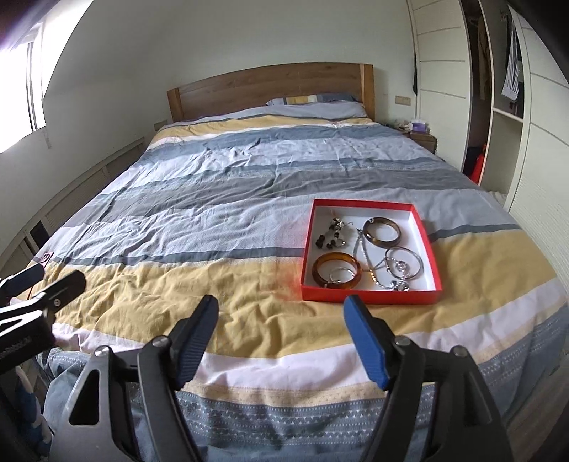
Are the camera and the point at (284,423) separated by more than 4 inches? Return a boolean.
True
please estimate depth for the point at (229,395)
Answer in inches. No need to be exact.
7 inches.
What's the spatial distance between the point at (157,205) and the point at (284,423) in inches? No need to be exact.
24 inches.
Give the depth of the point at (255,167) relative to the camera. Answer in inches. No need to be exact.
28 inches.
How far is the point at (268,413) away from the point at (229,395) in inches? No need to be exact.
2 inches.
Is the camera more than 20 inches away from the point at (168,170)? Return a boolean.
True
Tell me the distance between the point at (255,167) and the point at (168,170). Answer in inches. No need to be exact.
17 inches.
